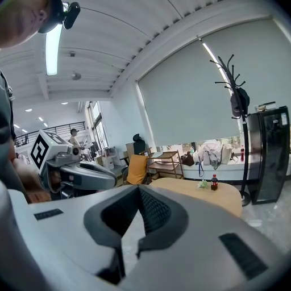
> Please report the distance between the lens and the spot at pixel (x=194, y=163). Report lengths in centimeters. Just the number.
142.4
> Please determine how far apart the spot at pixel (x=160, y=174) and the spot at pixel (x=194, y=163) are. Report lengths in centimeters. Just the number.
86.5
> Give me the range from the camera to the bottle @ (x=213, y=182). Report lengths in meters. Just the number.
0.632
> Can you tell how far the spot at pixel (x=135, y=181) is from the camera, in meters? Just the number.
1.306
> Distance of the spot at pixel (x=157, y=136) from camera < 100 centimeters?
no
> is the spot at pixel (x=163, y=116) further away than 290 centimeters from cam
no
